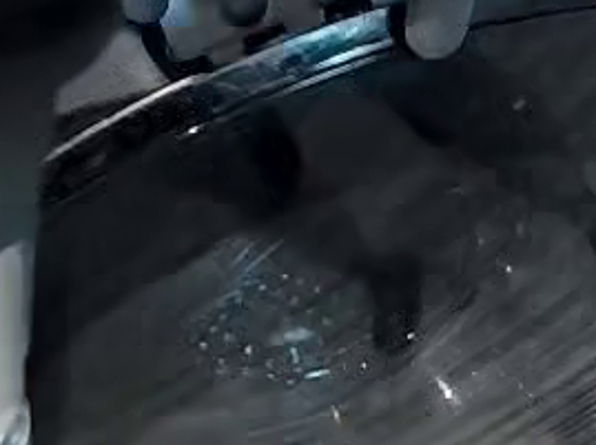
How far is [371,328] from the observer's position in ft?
0.874

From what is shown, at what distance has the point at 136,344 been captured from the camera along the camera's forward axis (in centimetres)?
23.3

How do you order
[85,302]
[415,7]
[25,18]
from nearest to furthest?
[25,18]
[415,7]
[85,302]

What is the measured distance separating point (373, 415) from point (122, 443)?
0.109 meters

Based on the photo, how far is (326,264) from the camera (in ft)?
0.775

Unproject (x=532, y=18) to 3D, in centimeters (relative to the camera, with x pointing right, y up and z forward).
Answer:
(5.9, 5.1, 17.5)

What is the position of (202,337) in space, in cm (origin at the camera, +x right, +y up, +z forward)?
(-3.3, -4.0, 24.2)

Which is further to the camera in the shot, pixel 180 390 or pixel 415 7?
pixel 180 390

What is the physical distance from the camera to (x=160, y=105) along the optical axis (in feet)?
0.598

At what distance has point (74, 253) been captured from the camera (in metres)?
0.199

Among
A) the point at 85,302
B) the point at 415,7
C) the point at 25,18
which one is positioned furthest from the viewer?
the point at 85,302

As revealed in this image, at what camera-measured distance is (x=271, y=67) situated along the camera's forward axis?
0.588ft

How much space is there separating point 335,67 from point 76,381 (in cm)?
13.5

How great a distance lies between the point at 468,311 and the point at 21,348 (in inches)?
8.11

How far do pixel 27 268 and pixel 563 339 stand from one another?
267 mm

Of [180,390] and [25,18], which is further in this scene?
[180,390]

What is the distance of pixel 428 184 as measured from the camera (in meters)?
0.223

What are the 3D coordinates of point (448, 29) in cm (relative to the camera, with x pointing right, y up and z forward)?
(3.3, 4.3, 15.4)

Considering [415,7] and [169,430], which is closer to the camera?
[415,7]

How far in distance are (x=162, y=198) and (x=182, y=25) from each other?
0.159 feet

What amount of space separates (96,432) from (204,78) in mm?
141

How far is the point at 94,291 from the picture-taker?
0.691ft

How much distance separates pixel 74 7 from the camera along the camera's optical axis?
62mm
